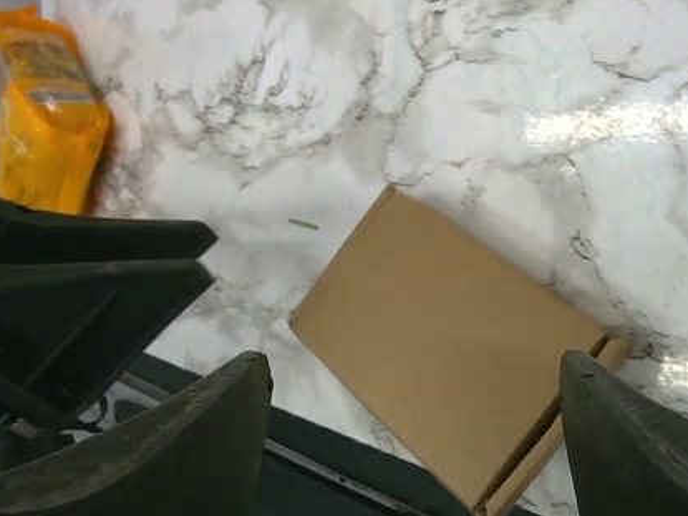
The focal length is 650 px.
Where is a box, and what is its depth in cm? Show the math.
Position in the image: (428, 326)
Edge pixels: (389, 427), (511, 264)
Apparent size = √((511 − 389)² + (427 − 264)²) = 204 px
Physical size ≈ 9.0 cm
Distance = focal length × physical size / apparent size = 650 × 9.0 / 204 = 28.7 cm
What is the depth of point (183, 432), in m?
0.098
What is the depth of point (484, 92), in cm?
29.4
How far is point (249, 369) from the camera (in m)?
0.132
